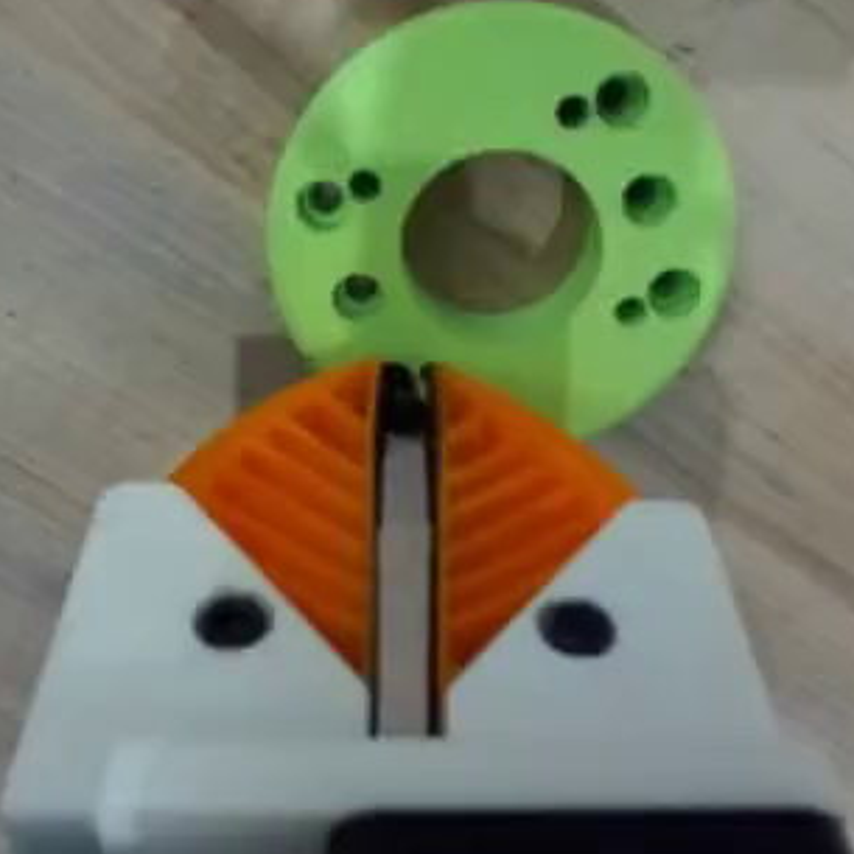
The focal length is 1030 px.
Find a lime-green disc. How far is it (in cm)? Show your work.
Position in the image: (502, 77)
Endpoints: (289, 144), (733, 264)
Span in the image = √((733 - 289)² + (264 - 144)²) = 460 px
Actual span ≈ 8.8 cm
Distance = focal length · actual span / span in the image = 1030 · 8.8 / 460 = 19.7 cm
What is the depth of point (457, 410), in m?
0.18
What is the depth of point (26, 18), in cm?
20.1
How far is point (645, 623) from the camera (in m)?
0.14
